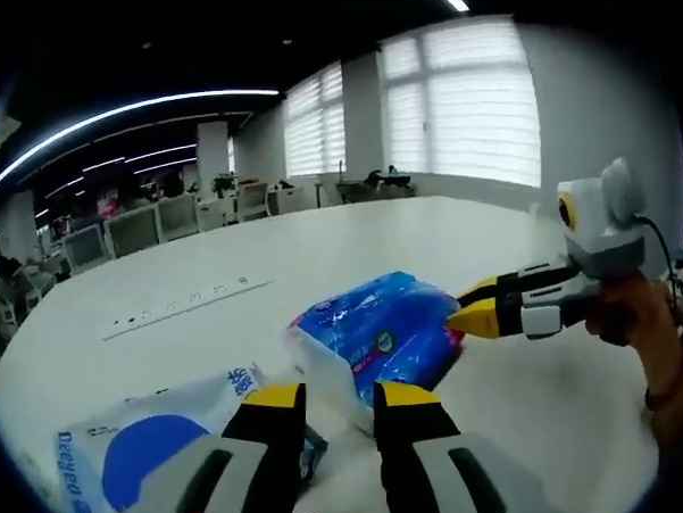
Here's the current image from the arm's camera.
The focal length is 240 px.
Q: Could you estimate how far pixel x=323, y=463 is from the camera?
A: 0.107 meters
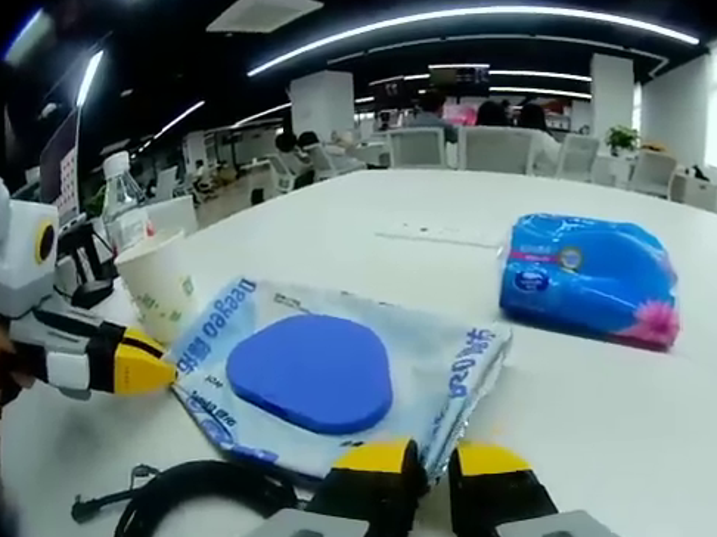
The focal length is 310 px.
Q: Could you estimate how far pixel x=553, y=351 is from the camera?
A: 0.163 meters
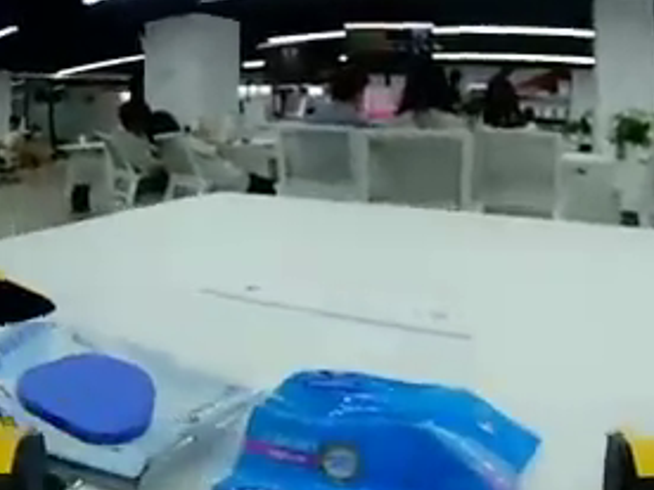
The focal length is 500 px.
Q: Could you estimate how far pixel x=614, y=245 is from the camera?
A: 0.750 meters
